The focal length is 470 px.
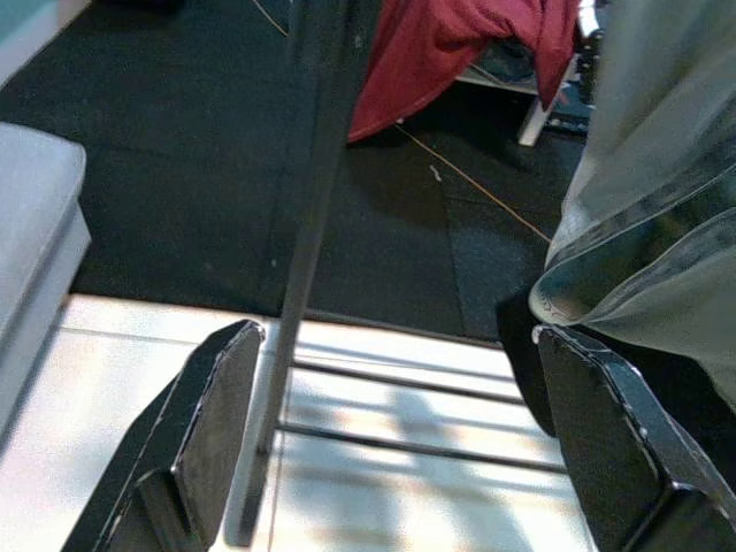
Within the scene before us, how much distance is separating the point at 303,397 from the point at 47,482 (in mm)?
376

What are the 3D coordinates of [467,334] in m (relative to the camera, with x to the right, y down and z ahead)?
(0.199, 0.122, 0.960)

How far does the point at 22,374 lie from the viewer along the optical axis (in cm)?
62.3

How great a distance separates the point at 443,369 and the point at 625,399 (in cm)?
84.2

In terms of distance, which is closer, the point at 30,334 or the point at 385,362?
the point at 30,334

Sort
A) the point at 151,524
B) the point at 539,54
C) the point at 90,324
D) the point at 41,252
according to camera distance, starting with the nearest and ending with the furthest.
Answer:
the point at 151,524, the point at 41,252, the point at 90,324, the point at 539,54

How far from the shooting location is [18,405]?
0.700 m

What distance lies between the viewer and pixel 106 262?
870mm

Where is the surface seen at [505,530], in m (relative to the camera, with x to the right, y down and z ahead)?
(0.218, 0.414, 0.751)

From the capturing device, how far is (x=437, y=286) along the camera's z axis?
1.026m

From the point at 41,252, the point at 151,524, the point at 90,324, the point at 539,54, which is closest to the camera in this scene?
the point at 151,524

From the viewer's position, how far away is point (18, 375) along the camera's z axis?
2.015 feet

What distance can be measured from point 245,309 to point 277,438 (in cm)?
24.7

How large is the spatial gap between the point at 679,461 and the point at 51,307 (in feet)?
2.633

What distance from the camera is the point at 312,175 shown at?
331mm

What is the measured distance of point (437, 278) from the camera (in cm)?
104.6

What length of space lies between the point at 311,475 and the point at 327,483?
0.092ft

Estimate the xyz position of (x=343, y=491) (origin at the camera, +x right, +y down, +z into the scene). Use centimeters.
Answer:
(-4.2, 33.8, 72.7)

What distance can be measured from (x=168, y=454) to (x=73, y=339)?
85.2 centimetres

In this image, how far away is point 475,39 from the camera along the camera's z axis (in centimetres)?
112.7

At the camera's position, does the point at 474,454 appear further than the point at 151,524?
Yes

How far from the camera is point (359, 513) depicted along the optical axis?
0.713 metres

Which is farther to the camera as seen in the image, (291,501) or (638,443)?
(291,501)
